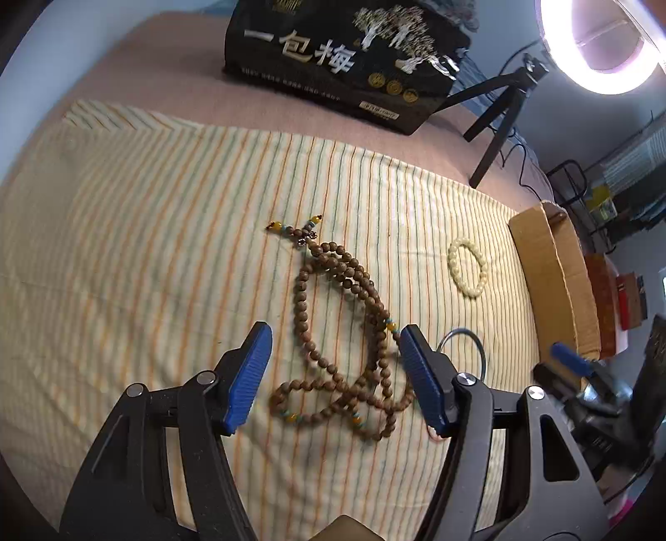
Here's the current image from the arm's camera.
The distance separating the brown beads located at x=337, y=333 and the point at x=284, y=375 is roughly 0.044 metres.
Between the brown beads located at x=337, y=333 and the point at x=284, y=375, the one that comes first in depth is the point at x=284, y=375.
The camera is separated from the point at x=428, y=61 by 0.192 metres.
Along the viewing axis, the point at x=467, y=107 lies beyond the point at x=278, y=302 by 0.290 metres.
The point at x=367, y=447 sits 0.141 metres from the camera.
